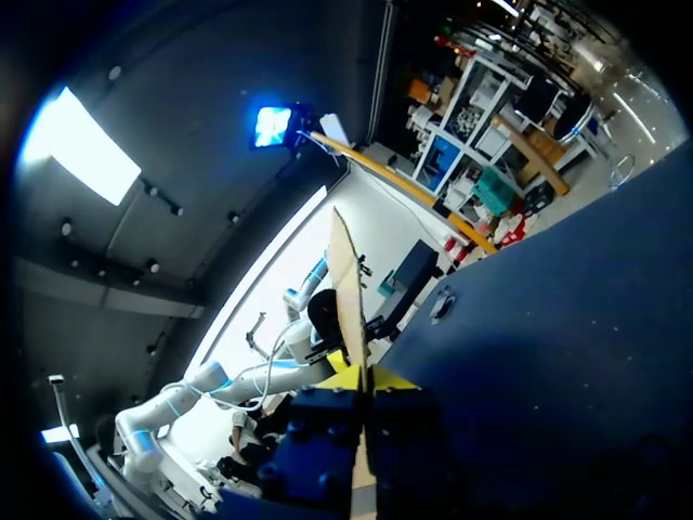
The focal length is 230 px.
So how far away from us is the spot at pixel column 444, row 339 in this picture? Approx. 16.8 inches.
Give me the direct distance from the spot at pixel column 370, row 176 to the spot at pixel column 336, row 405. Approx. 150.5 inches.
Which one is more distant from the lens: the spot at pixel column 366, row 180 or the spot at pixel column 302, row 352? The spot at pixel column 366, row 180.
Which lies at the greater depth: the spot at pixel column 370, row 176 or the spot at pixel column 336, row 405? The spot at pixel column 370, row 176.
